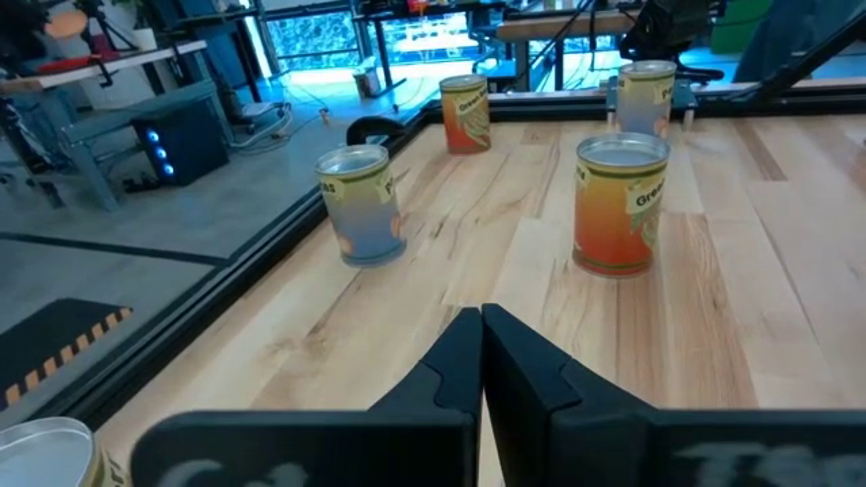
1. What is the longest measurement of the can @ (620, 157)?
roughly 0.113 m
2. how wide the can @ (620, 157) is?
roughly 0.061 m
3. For this image, determine the depth of the can @ (620, 157).
roughly 0.320 m
